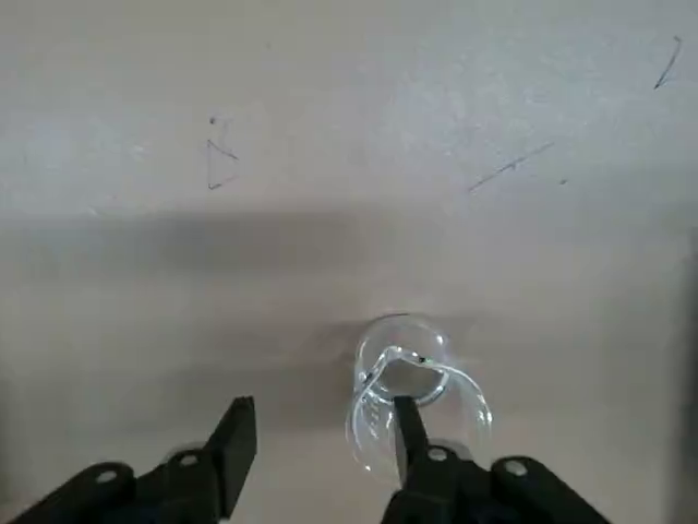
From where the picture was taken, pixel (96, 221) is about 19.6 centimetres away.
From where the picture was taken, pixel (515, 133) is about 18.2 centimetres away.
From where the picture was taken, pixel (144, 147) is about 18.9 centimetres away.
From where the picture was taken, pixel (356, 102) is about 18.2 centimetres away.
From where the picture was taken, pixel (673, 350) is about 19.8 centimetres away.
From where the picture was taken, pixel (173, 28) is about 17.9 centimetres away.
